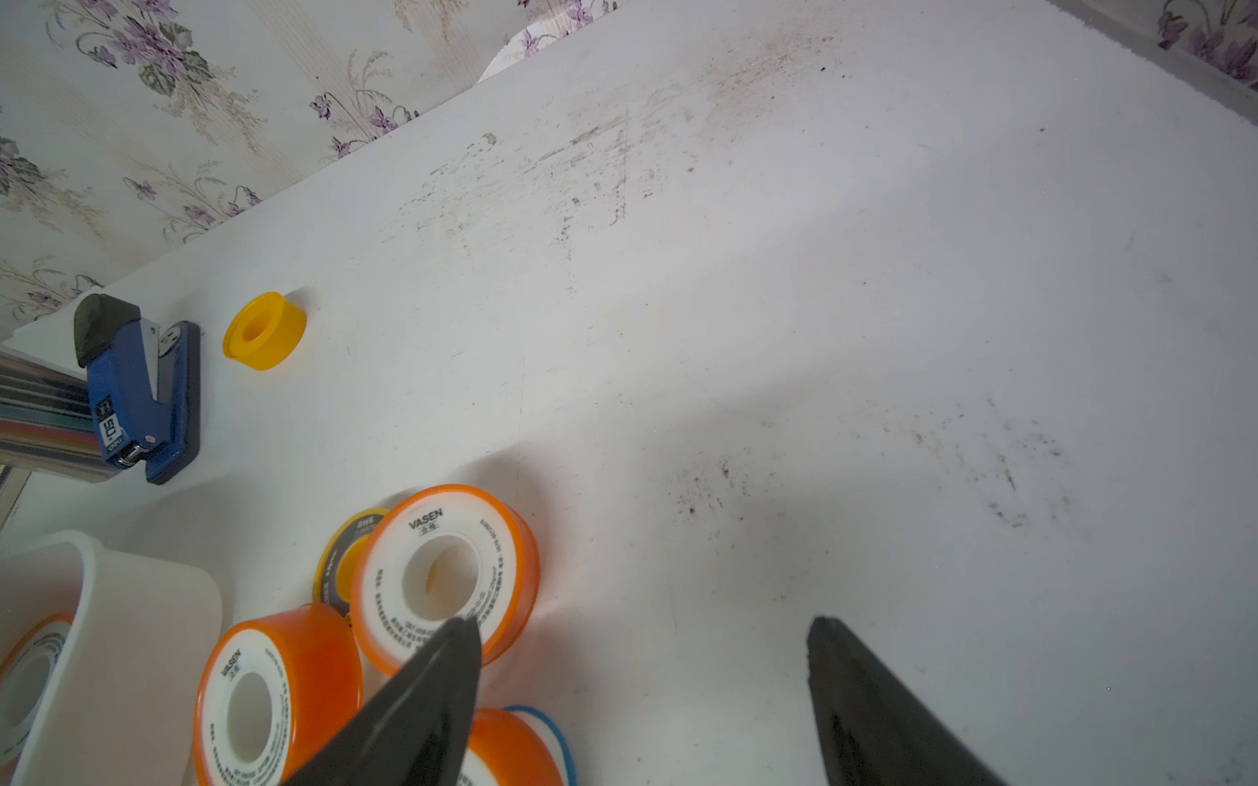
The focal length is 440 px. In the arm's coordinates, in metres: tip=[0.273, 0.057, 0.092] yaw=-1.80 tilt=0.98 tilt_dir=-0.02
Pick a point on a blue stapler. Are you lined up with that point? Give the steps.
Blue stapler: pixel (141, 364)
Going straight down, the gripper lands at: (704, 641)
Gap right in the picture ≈ -0.403 m
Gap up in the picture ≈ 0.166 m
Picture right, in the arm's axes = (cos(yaw), sin(yaw)) = (cos(-1.80), sin(-1.80)) = (-0.227, -0.974)
Picture up, in the arm's axes = (-sin(yaw), cos(yaw)) = (0.974, -0.227)
Move = gap right · picture right + gap up · picture up = -0.403 · (-0.227, -0.974) + 0.166 · (0.974, -0.227) = (0.253, 0.355) m
Target = tip + move = (0.273, 0.057) + (0.253, 0.355) = (0.526, 0.412) m
Length of the move = √(0.253² + 0.355²) = 0.436 m
Lined up (within 0.02 m)? 0.436 ≥ 0.02, so no
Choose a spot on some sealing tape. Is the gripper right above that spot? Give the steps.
Sealing tape: pixel (282, 680)
Going straight down, the gripper lands at: (704, 641)
Gap right in the picture ≈ -0.163 m
Gap up in the picture ≈ -0.014 m
Picture right, in the arm's axes = (cos(yaw), sin(yaw)) = (cos(-1.80), sin(-1.80)) = (-0.227, -0.974)
Picture up, in the arm's axes = (-sin(yaw), cos(yaw)) = (0.974, -0.227)
Move = gap right · picture right + gap up · picture up = -0.163 · (-0.227, -0.974) + (-0.014) · (0.974, -0.227) = (0.023, 0.162) m
Target = tip + move = (0.273, 0.057) + (0.023, 0.162) = (0.296, 0.219) m
Length of the move = √(0.023² + 0.162²) = 0.164 m
Lined up (within 0.02 m)? 0.164 ≥ 0.02, so no
